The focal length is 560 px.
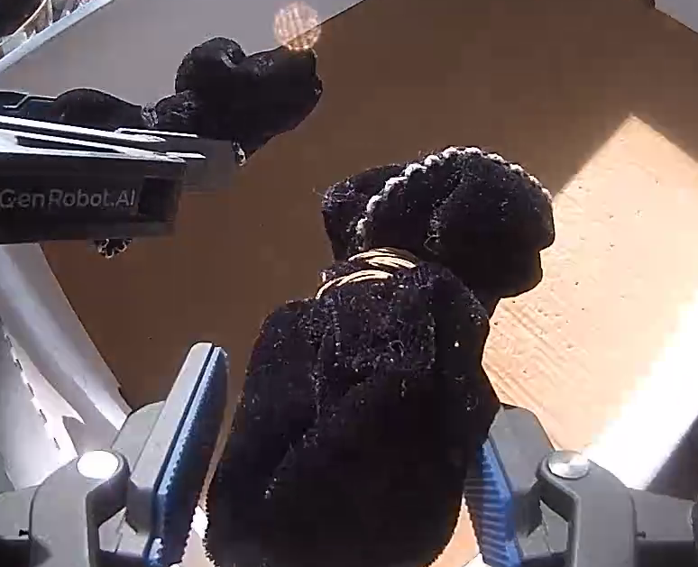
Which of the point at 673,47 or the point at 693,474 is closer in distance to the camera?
the point at 693,474

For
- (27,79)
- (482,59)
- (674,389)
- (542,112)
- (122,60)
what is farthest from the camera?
(482,59)

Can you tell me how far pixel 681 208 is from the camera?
26.5cm

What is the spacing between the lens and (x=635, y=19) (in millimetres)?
340

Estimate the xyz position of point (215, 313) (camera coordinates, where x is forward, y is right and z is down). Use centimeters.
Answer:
(26.3, -6.4, 1.5)

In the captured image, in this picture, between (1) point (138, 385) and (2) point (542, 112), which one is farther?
(2) point (542, 112)

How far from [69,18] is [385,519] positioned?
27.6 cm

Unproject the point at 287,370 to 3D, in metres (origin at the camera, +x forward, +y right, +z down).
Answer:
(0.103, -0.011, 0.016)

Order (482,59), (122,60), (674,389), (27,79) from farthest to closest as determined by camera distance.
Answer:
(482,59)
(122,60)
(27,79)
(674,389)

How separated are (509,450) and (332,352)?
0.04 metres

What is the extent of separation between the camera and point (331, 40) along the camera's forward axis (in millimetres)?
348

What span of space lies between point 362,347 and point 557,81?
0.929 feet

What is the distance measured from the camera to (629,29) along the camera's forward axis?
1.099 ft

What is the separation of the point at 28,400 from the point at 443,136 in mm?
247

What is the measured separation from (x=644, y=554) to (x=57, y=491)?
0.09 m

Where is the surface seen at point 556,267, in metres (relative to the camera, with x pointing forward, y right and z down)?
(0.257, 0.101, -0.006)

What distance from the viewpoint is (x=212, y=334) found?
0.846 ft

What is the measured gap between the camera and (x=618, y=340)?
23.7 centimetres

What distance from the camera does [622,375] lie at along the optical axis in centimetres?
22.9

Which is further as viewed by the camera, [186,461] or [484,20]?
[484,20]

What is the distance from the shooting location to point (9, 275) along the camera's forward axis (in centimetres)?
20.1

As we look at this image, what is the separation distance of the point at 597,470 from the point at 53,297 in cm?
25.7

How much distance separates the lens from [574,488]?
0.08 m
